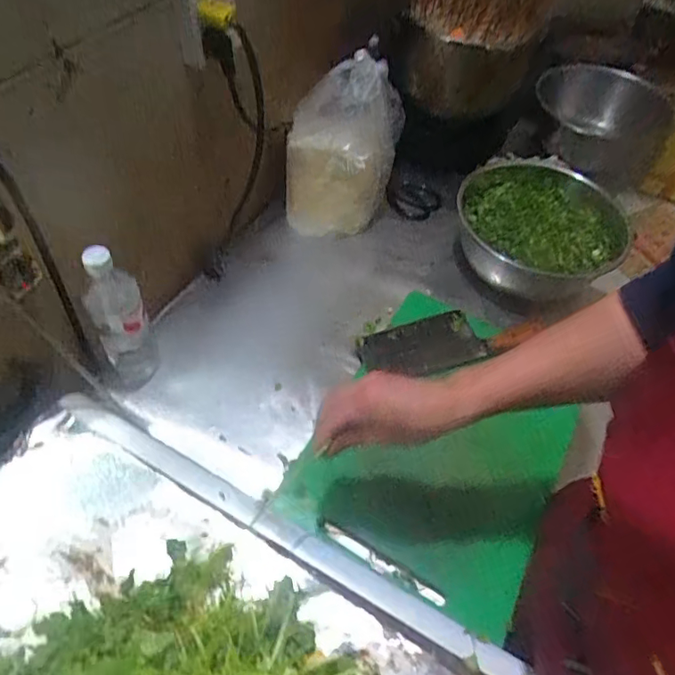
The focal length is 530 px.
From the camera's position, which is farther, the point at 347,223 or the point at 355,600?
the point at 347,223

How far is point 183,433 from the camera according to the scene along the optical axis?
761mm

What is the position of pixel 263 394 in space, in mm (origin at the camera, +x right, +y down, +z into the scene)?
(-114, 86, 810)

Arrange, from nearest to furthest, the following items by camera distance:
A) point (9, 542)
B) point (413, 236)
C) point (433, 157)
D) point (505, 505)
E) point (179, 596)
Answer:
1. point (179, 596)
2. point (9, 542)
3. point (505, 505)
4. point (413, 236)
5. point (433, 157)

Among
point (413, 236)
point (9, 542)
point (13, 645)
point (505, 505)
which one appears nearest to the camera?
point (13, 645)

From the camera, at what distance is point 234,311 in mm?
915

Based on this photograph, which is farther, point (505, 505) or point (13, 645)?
point (505, 505)

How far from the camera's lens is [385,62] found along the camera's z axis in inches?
32.57

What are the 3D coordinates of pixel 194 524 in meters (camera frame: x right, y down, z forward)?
(-0.163, 0.214, 0.605)

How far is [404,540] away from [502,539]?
13.0cm

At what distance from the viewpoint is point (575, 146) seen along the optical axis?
1.152m

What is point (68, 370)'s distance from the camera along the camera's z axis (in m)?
0.698

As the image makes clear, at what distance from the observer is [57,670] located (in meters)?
0.376

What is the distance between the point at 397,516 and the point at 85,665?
420mm

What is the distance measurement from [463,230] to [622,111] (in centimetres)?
55.3

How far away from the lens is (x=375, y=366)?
0.849 metres

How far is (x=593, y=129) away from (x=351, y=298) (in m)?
0.705

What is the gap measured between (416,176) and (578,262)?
13.77 inches

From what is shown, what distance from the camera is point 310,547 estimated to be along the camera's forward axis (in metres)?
0.610

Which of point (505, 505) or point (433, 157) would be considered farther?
point (433, 157)

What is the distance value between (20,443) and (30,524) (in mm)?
106

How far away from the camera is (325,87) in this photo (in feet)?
2.679

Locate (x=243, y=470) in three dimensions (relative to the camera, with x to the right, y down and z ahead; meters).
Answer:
(-0.136, 0.193, 0.769)
